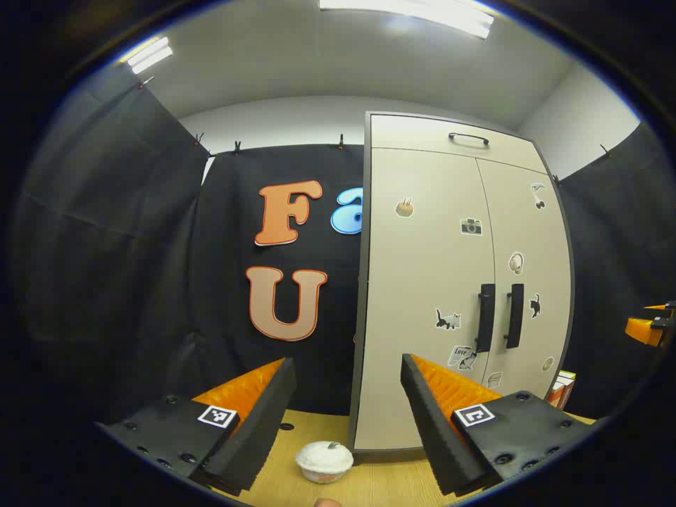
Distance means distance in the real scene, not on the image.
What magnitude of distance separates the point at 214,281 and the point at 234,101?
2.33 metres

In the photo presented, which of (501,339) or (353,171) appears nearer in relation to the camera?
(501,339)

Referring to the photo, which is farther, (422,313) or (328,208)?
(328,208)

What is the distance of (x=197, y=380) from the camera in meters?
0.68

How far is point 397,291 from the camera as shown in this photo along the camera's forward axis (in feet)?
1.30

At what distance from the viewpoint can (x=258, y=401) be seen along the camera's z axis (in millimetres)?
83

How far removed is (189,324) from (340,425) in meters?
0.78

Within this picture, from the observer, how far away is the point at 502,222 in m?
0.40

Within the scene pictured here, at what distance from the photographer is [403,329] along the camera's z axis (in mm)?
378

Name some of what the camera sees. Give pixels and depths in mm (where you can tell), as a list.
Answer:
- black handle (468,137): 457 mm
- tall beige shoe cabinet (430,281): 391 mm
- wooden table (381,485)

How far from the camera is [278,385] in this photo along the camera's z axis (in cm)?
10.6

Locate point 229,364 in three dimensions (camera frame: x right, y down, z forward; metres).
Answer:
(-0.483, 0.552, 0.801)

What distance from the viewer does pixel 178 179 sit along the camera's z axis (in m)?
0.74

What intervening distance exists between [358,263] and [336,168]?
51.0cm

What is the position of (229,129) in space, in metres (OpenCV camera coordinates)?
(-1.018, -1.309, 1.629)

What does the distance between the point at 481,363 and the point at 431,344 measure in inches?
5.32

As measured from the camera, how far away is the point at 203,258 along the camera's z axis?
2.746 feet

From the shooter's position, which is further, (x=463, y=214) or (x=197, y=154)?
(x=197, y=154)
